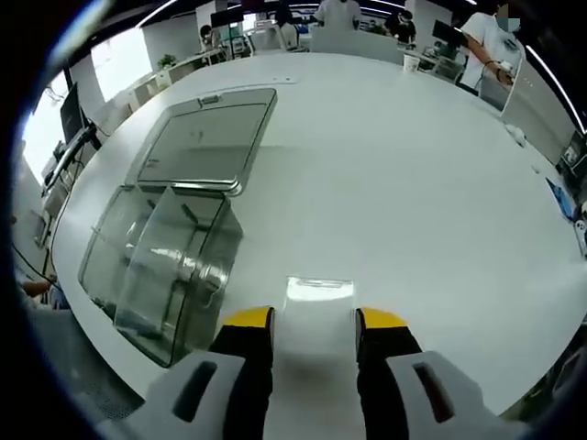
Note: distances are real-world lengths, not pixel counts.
Tell me the distance between the point at x=468, y=180 and the point at x=262, y=317. Roughly is fine.
approx. 284 mm
What depth would a depth sensor at the camera report for the point at x=207, y=207? Roughly is fine.
approx. 129 mm
Can you tell how much farther the camera is from the point at x=240, y=204 than from the point at x=337, y=261? Roughly is fine.
approx. 31 mm
